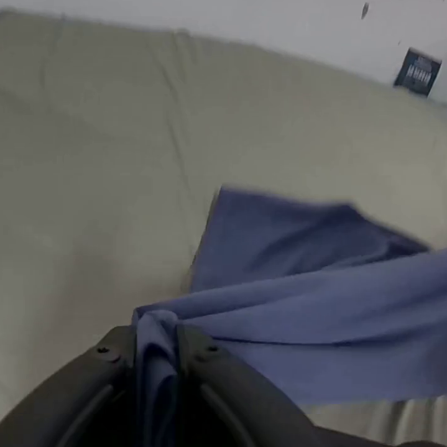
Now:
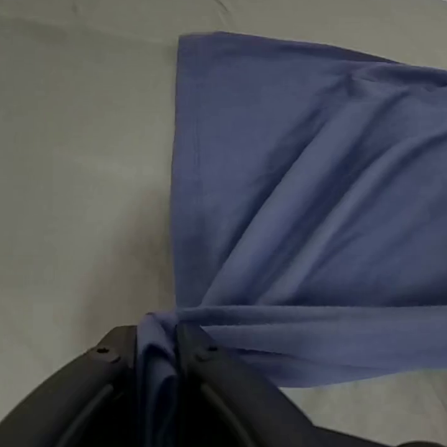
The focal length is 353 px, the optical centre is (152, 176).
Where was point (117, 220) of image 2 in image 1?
[65, 291]
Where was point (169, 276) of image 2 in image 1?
hidden
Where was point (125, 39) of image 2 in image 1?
[82, 123]
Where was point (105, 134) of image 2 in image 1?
[59, 218]
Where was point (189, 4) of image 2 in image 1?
[141, 88]
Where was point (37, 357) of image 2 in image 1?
[6, 386]
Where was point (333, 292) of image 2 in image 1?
hidden
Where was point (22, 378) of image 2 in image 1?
out of view
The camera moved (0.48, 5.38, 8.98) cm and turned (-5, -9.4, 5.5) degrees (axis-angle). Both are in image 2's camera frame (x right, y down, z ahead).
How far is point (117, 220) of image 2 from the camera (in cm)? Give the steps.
Match in image 1: (65, 291)
Lens distortion: too large to triangulate
Depth by eye ≈ 23.7 cm
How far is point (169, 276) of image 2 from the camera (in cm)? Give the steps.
Match in image 1: hidden, so can't triangulate
Depth by eye ≈ 20.9 cm
